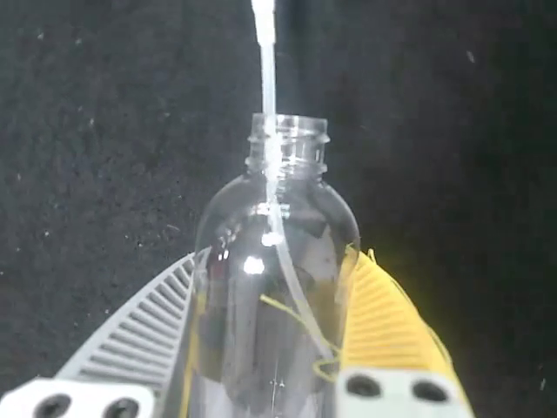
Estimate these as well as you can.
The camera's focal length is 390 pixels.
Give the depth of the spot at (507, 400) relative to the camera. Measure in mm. Measured from the camera, the spot at (507, 400) is 127 millimetres away.
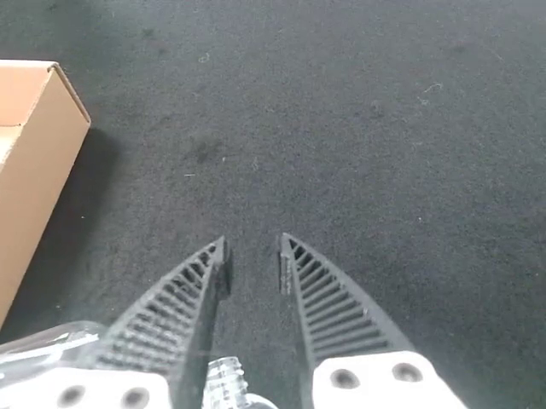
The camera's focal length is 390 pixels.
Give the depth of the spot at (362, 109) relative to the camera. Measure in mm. Measured from the camera, the spot at (362, 109) is 271 millimetres away.
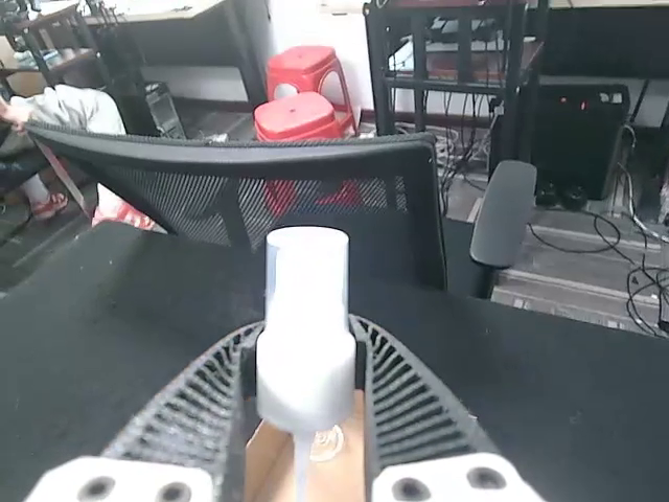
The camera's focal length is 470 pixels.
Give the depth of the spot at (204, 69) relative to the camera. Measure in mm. Measured from the camera, the spot at (204, 69) is 2145 millimetres away.
